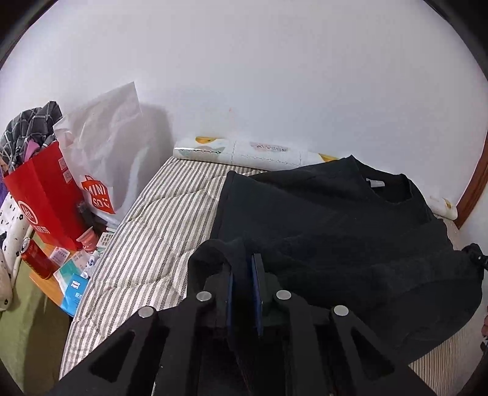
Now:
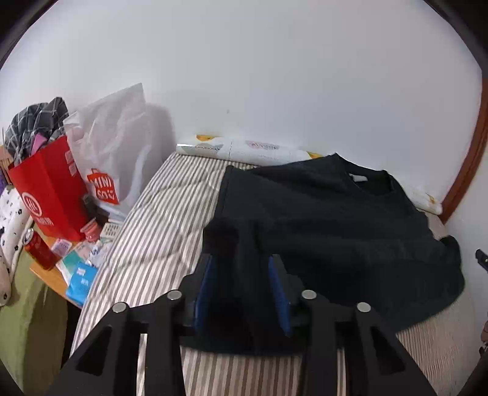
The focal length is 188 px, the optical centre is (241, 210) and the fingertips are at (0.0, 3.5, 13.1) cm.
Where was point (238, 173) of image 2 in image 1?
[241, 180]
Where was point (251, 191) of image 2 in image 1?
[255, 201]
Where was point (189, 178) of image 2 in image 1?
[186, 186]
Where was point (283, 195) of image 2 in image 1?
[293, 205]
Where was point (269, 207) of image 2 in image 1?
[273, 219]
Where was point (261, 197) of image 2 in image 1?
[267, 209]
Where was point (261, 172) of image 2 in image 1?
[267, 178]
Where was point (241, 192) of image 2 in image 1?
[243, 202]
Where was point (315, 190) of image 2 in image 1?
[329, 198]
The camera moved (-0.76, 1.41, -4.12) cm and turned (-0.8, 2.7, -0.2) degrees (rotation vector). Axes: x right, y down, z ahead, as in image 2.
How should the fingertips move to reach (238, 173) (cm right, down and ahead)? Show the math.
Same point in image 1: (241, 180)
Lens distortion: small
Corrected for the turn = (241, 180) rotated by (0.8, -2.7, 0.2) degrees = (232, 177)
Shift in x = 232 - 238 = -6 px, too small to triangulate
Estimated depth ~ 29.8 cm
Right of the camera ~ -0.4 cm
Down from the camera ~ -6.0 cm
Offset = (right, down, depth) - fingertips = (-0.4, -6.0, 29.8) - (0.0, 3.5, 13.1) = (-0.4, -9.5, 16.7) cm
Would the fingertips close on that exact spot? no
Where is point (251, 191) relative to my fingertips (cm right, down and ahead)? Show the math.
Same point in image 1: (255, 201)
Lens distortion: small
Corrected for the turn = (255, 201) rotated by (0.8, -2.7, 0.2) degrees = (246, 198)
Shift in y = 198 - 191 = 7 px, too small to triangulate
Estimated depth ~ 27.6 cm
Right of the camera = (x - centre x) * depth / focal length = (251 - 241) * 27.6 / 188 = 1.5 cm
Down from the camera = (y - centre y) * depth / focal length = (191 - 210) * 27.6 / 188 = -2.8 cm
Offset = (right, down, depth) - fingertips = (1.5, -2.8, 27.6) - (0.0, 3.5, 13.1) = (1.5, -6.3, 14.5) cm
Would the fingertips close on that exact spot? no
